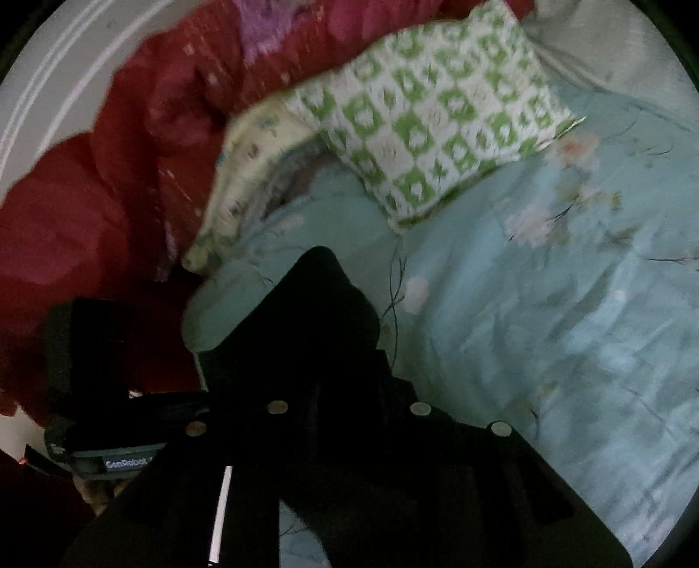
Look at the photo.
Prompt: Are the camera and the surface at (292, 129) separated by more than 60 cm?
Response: No

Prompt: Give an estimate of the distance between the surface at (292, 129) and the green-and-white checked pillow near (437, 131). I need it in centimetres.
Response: 17

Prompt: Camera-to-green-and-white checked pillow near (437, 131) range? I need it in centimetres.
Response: 25

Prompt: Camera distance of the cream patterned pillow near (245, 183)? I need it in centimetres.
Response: 32

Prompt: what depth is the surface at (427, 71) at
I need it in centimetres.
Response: 22

